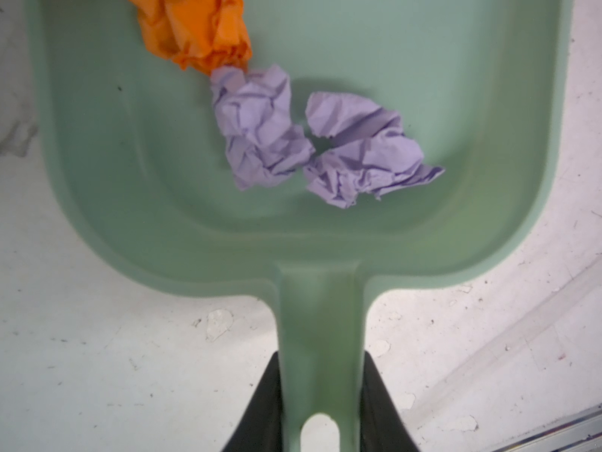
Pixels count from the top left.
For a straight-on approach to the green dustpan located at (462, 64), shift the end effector 5 cm right and 9 cm up.
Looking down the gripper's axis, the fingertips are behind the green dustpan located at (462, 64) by 4 cm.
